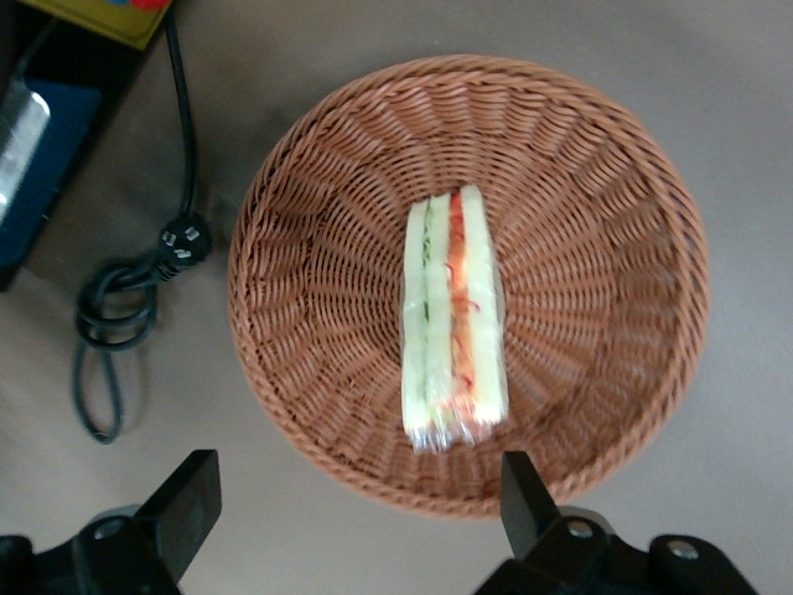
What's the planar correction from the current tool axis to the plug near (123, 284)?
Move the gripper 7.9 in to the left and 1.3 in up.
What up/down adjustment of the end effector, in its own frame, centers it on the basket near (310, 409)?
It's 2.1 in down in the gripper's frame.
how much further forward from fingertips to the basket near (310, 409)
6.8 in in the pointing direction.
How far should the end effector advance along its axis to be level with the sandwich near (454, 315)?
I'd say 3.8 in.
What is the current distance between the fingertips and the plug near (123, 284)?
Around 11.7 in, I'd say.
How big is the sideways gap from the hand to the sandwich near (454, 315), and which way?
About 1.6 in to the right, I think.
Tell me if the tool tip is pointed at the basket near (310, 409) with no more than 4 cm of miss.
no
